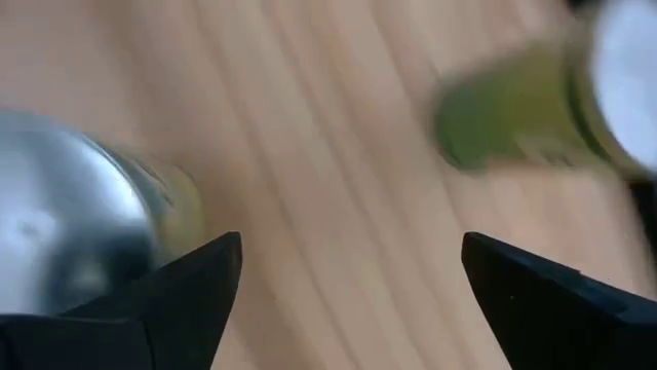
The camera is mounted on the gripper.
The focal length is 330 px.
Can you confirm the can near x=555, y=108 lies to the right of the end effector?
Yep.
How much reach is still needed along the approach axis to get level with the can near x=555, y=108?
3.1 cm.
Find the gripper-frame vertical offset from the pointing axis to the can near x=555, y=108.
Up: 4.0 cm.
